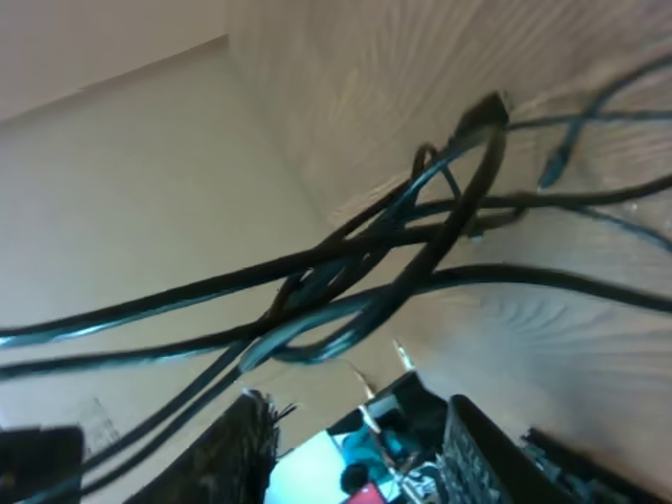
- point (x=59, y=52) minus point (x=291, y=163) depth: -7.9 in.
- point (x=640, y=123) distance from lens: 8.7 in.
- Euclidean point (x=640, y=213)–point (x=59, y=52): 30.9 in.
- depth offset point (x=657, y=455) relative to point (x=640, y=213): 4.1 in.
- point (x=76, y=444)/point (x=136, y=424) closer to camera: Point (x=76, y=444).
